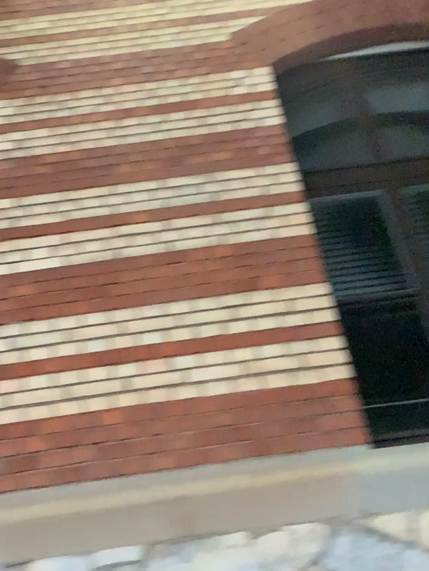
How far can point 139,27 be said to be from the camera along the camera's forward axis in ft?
15.6

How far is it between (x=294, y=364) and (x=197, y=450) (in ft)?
1.90

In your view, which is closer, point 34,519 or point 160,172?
point 34,519

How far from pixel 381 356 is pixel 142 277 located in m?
1.21

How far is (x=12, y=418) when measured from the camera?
3.30 metres

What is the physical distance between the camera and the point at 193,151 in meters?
4.16

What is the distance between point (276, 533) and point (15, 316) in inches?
60.3

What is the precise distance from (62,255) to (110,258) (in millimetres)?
237

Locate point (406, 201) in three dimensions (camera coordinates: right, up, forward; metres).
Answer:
(1.07, 0.47, 4.31)

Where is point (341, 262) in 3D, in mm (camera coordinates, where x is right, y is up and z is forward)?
(674, 123, 4107)

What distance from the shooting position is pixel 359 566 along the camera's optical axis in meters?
2.84

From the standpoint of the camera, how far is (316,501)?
2.98 m

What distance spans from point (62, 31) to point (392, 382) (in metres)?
2.95

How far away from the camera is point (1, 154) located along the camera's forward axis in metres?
4.16

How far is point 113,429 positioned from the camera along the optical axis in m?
3.26

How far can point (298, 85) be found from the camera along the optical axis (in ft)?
15.4

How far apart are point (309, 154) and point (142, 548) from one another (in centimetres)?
243

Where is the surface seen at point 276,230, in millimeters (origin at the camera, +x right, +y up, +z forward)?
(309, 277, 3837)

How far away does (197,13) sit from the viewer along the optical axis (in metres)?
4.85
